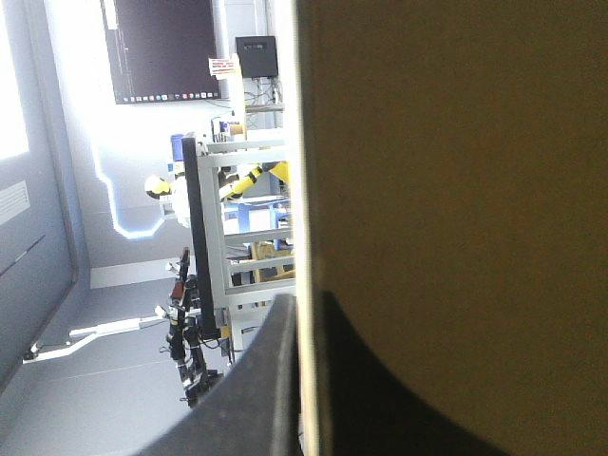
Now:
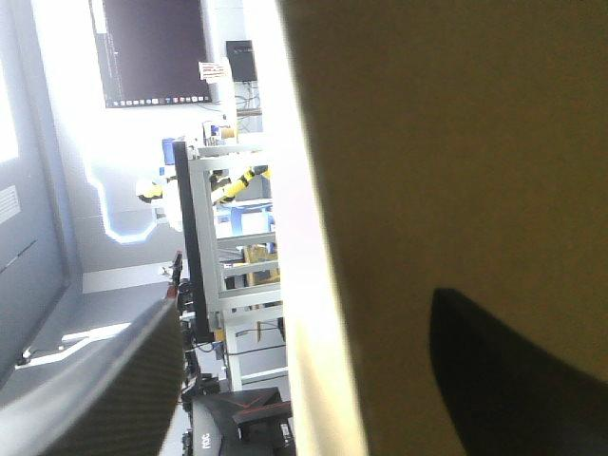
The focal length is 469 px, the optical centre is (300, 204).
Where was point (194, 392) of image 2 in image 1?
[199, 388]
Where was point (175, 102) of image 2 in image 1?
[184, 98]
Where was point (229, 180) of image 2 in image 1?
[237, 177]
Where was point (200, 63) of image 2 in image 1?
[210, 59]
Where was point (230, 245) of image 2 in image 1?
[237, 242]
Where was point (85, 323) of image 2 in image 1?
[92, 318]
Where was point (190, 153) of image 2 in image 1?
[199, 149]
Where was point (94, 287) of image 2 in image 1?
[102, 282]
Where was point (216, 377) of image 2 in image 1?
[221, 373]
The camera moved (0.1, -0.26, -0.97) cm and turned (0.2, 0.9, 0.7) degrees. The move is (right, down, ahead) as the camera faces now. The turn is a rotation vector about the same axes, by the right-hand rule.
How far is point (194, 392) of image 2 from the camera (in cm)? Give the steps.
Match in image 1: (199, 388)
Lens distortion: small
Without the rotation = (199, 388) rotated by (-0.2, -0.9, -0.7) degrees = (193, 392)
Parallax in x = 193 - 194 = -1 px, too small to triangulate
Depth ≈ 230.8 cm
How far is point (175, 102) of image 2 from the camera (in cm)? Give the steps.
Match in image 1: (184, 98)
Lens distortion: small
Without the rotation = (184, 98) rotated by (-0.2, -0.9, -0.7) degrees = (175, 101)
Parallax in y = 101 - 102 = -1 px, too small to triangulate
Depth ≈ 503.6 cm
